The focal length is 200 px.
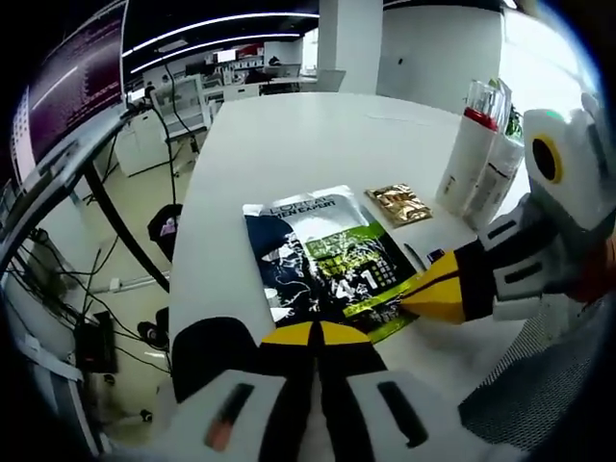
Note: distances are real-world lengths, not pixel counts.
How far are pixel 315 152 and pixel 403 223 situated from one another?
0.605 ft

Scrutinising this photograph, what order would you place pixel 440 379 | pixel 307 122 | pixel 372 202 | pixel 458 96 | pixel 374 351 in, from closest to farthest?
pixel 374 351 < pixel 440 379 < pixel 372 202 < pixel 307 122 < pixel 458 96

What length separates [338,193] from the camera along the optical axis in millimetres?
223

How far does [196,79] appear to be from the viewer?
1.089 m

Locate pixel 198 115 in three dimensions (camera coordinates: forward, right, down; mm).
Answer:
(1359, -982, -1003)

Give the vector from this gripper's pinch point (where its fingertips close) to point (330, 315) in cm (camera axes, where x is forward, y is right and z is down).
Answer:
(0.7, 1.6, 0.7)

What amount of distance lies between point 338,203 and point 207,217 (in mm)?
142

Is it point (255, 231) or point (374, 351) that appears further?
point (255, 231)

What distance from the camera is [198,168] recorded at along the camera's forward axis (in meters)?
0.279

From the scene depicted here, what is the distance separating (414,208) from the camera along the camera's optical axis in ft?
0.703

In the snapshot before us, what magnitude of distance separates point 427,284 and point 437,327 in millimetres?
42

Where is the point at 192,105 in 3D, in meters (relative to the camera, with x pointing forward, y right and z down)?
(1.282, -1.036, -1.090)

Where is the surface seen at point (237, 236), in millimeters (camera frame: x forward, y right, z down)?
(180, -69, 5)

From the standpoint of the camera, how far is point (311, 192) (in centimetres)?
22.9

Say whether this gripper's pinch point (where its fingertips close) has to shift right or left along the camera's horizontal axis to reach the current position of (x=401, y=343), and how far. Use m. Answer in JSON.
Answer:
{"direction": "right", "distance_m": 0.066}

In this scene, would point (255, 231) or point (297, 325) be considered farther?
point (255, 231)

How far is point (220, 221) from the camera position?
19.3cm

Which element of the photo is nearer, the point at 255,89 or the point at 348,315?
the point at 348,315

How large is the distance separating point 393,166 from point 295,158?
0.502 feet

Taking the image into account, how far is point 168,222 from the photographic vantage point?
0.912 m

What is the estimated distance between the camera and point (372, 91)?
2.484 meters

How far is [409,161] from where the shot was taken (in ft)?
1.011

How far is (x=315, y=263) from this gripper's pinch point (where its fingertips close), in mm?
43

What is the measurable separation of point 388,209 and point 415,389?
0.624 feet

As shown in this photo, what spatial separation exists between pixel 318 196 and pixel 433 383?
20.8cm

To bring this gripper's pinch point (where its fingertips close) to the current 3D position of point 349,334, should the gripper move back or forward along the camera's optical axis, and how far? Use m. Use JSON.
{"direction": "back", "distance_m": 0.039}

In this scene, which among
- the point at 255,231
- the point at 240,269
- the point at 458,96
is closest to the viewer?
the point at 240,269
